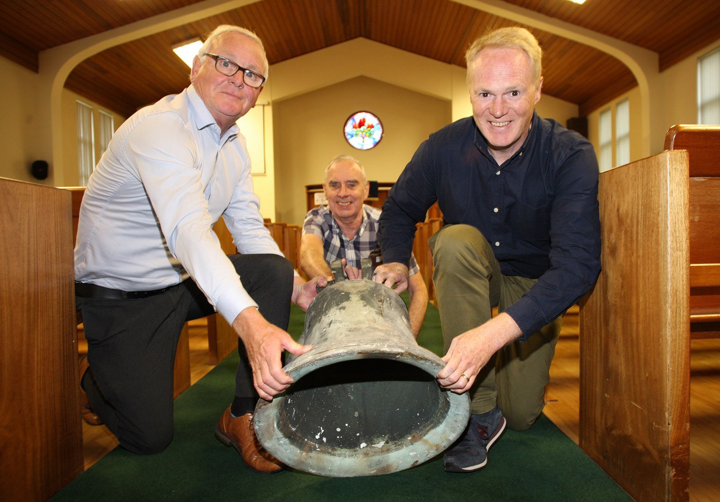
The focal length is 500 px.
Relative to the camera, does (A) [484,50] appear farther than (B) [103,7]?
No

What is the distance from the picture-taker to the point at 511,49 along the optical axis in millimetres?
1459

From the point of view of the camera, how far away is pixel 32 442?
128 cm

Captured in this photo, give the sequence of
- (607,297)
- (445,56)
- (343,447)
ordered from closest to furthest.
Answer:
1. (343,447)
2. (607,297)
3. (445,56)

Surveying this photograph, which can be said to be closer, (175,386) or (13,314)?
(13,314)

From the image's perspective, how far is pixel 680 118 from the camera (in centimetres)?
782

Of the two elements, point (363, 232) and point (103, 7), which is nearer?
point (363, 232)

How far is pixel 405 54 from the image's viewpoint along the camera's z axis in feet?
35.7

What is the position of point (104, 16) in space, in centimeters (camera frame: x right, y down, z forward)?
(-356, -327, 694)

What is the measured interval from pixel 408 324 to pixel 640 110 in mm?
9213

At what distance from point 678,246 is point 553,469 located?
751 millimetres

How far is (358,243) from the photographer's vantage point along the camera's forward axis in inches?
111

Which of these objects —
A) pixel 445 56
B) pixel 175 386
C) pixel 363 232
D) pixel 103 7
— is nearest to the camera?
pixel 175 386

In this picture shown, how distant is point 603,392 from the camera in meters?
1.45

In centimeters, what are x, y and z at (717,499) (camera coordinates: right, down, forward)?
(92, 64, 128)

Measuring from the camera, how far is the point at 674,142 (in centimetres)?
129

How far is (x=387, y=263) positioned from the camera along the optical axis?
1.67 meters

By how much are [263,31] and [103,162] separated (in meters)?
8.18

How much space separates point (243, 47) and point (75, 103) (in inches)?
335

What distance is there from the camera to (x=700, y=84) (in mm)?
7328

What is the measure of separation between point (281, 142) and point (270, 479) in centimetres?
1100

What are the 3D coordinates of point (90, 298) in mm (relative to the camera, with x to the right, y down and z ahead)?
(-886, 157, 1635)

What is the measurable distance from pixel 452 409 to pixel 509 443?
71 centimetres
